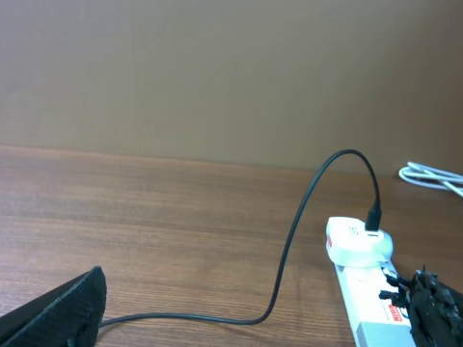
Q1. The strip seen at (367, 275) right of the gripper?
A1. yep

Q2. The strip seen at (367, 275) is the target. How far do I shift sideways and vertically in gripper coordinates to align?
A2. right: 11.8 centimetres, then down: 16.9 centimetres

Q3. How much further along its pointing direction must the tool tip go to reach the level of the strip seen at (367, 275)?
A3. 18.9 centimetres

